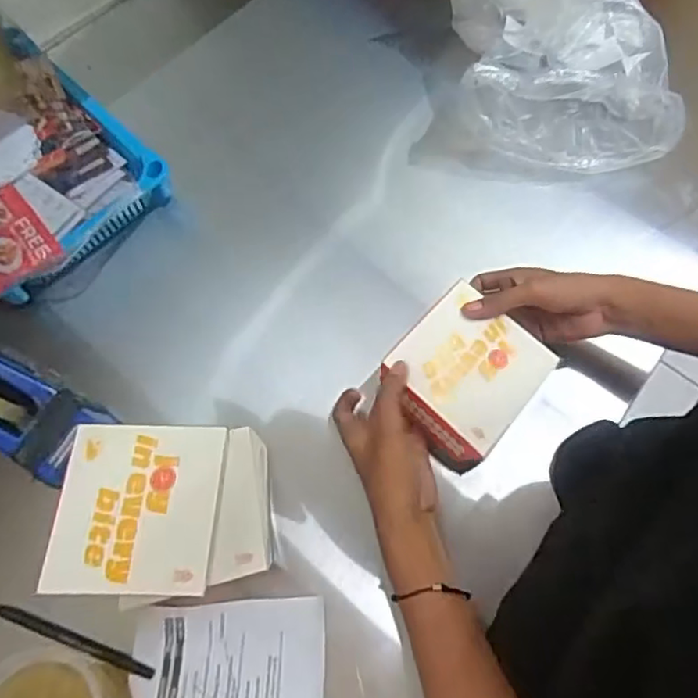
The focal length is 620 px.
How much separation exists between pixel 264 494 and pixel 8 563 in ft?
1.33

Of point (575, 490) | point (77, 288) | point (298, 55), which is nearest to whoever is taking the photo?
point (575, 490)

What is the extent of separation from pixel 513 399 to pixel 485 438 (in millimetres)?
41

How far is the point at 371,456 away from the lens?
497 millimetres

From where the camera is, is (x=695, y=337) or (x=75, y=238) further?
(x=75, y=238)

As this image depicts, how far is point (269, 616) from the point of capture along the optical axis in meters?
0.53

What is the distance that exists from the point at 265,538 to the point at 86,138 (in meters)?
0.44

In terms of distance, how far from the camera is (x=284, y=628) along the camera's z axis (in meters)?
0.53

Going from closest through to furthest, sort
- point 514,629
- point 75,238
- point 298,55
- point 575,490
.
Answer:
1. point 514,629
2. point 575,490
3. point 75,238
4. point 298,55

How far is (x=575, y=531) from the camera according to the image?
494 millimetres

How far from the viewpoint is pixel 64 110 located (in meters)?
0.65

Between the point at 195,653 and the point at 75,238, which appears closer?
the point at 195,653

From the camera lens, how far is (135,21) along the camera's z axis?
78.7 cm

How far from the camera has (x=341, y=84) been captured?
80.3cm

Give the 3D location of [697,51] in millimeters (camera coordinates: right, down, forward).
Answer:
(506, -430, 797)

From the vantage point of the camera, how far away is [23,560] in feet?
2.51

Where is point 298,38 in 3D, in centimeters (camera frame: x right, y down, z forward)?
(-6.6, -40.8, 75.5)

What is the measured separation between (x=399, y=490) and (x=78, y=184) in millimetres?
445

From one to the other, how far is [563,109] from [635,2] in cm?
13.9

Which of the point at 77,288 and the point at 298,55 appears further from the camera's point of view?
the point at 298,55

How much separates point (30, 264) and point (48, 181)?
9.8 centimetres

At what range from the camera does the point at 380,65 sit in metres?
0.79

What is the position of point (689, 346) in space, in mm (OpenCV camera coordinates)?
(277, -4, 487)
